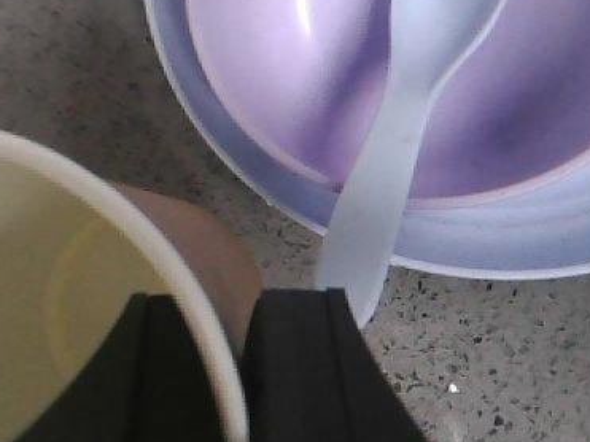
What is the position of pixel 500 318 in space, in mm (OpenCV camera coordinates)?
(66, 31, 268)

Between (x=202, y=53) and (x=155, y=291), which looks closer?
(x=155, y=291)

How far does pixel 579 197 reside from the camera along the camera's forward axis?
253 millimetres

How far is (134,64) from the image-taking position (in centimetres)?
29.5

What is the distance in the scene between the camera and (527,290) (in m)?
0.27

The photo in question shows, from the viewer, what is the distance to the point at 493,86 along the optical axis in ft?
0.82

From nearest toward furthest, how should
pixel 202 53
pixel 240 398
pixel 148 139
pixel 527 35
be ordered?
pixel 240 398 < pixel 202 53 < pixel 527 35 < pixel 148 139

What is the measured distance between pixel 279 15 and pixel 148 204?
0.580 ft

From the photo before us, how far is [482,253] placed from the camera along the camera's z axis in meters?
0.24

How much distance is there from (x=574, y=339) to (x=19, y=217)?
184 mm

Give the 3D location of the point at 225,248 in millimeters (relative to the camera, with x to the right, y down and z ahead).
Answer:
(-11, 4, 119)

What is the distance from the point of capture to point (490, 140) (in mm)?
235

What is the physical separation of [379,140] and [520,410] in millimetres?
108

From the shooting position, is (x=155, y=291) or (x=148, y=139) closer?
(x=155, y=291)

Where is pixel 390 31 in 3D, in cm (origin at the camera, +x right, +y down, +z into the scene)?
(3.1, -6.2, 25.6)

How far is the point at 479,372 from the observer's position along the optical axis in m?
0.27

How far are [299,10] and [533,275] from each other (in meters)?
0.11

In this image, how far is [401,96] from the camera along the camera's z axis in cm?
22.4

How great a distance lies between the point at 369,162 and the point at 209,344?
0.427ft

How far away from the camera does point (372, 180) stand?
0.21 metres

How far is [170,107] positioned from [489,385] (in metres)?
0.15

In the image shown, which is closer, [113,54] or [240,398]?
[240,398]

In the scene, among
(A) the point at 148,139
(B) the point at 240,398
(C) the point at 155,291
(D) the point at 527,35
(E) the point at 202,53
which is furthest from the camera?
(A) the point at 148,139
